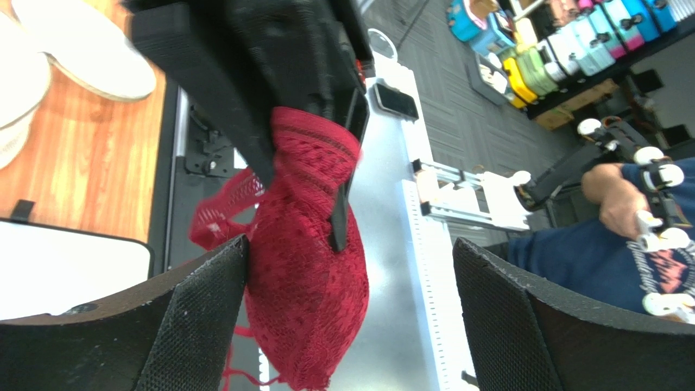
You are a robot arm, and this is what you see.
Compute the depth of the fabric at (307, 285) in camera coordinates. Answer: Its depth is about 122 millimeters.
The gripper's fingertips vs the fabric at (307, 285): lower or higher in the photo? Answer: The gripper's fingertips are higher in the photo.
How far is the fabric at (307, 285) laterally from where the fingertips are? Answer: Around 15 millimeters to the left.
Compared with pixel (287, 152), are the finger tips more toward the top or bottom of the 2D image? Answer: The finger tips are nearer the bottom of the 2D image than pixel (287, 152).
